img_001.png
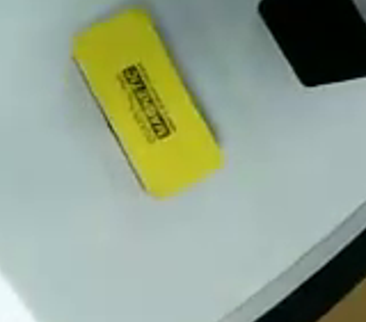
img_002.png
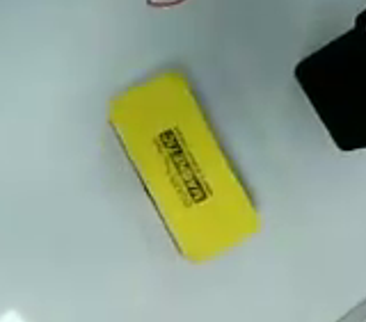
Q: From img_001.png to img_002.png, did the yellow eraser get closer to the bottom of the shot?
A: Yes
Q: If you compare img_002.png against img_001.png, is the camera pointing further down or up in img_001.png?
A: Down
